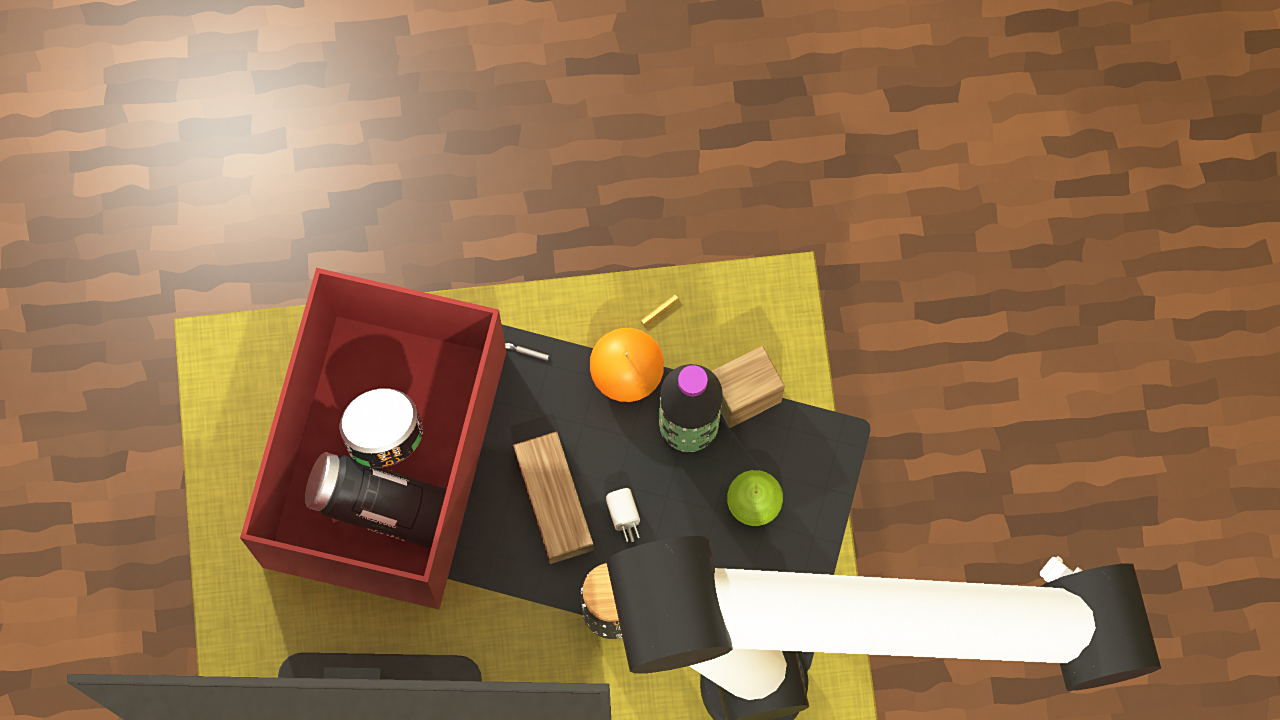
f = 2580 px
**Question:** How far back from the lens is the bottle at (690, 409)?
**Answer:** ~2.70 m.

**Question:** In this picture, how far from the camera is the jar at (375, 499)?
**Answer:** ~2.74 m.

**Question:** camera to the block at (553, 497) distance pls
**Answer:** ~2.81 m.

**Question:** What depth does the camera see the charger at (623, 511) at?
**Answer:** ~2.80 m.

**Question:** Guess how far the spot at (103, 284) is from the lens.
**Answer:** ~3.68 m.

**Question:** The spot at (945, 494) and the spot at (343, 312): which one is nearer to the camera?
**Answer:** The spot at (343, 312).

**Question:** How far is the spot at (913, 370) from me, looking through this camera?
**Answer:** ~3.65 m.

